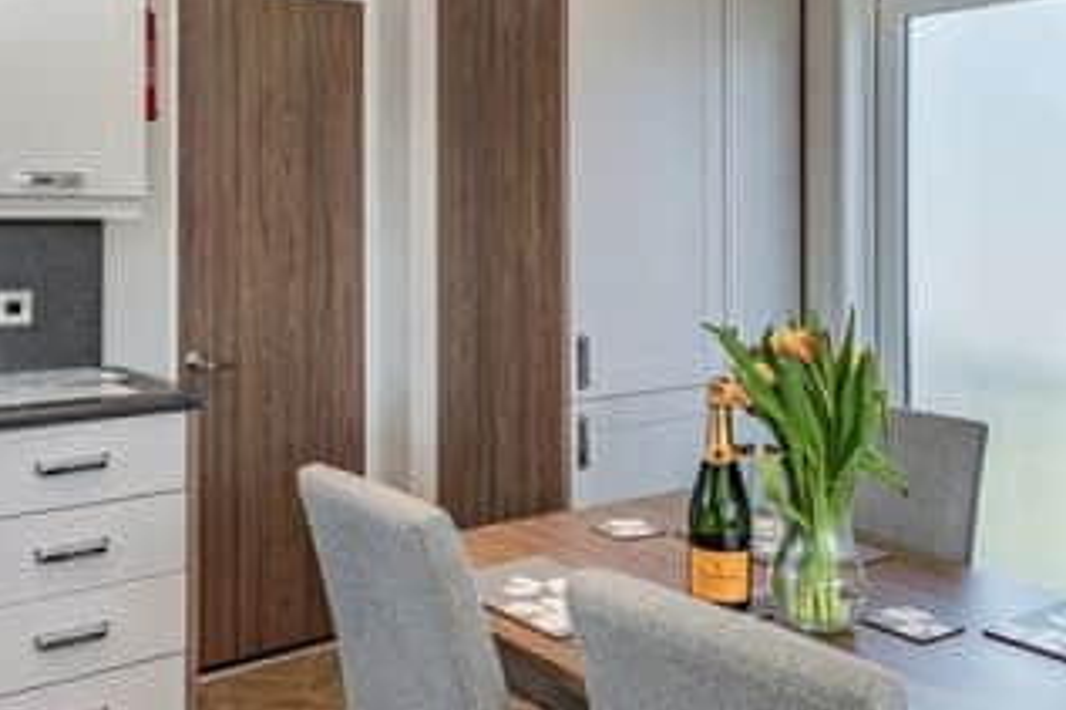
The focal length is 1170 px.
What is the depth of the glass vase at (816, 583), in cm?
165.2
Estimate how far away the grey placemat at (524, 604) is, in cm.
183.3
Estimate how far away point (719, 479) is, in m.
1.735
